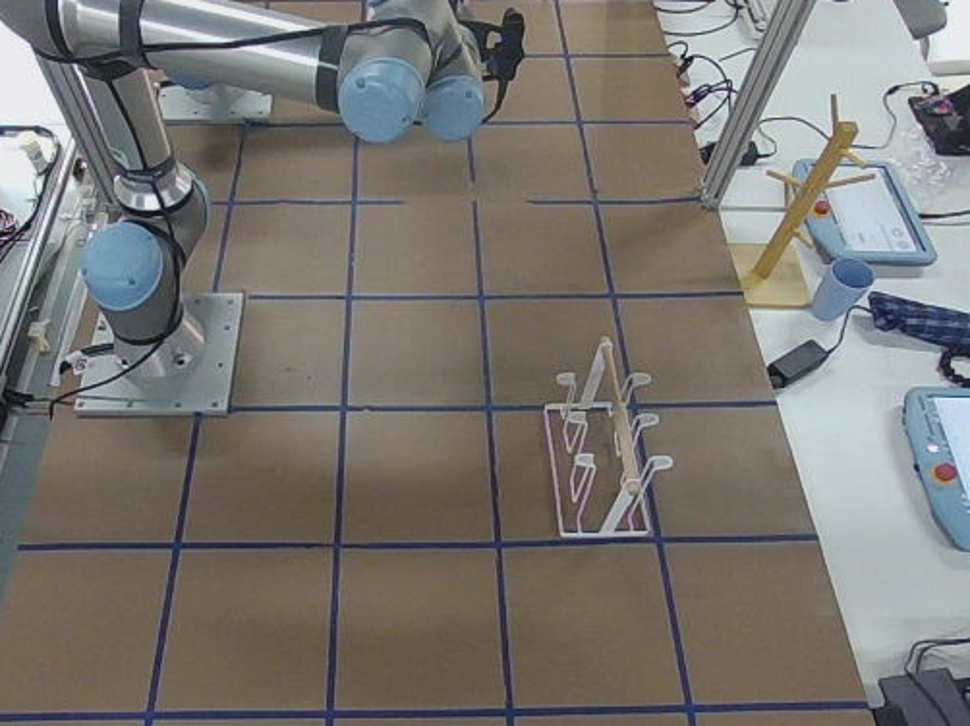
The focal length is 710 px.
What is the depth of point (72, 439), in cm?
115.1
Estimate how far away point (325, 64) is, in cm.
68.2
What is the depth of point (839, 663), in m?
0.972
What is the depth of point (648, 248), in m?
1.351
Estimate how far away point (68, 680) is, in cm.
96.7
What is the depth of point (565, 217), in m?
1.394
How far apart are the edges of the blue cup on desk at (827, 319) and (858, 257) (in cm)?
12.1
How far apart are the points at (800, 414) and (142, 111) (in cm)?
115.7
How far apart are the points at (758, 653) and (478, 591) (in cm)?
39.0
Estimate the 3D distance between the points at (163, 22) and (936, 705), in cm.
121.2
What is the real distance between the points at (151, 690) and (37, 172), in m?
2.129
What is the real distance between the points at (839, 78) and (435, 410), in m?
1.411
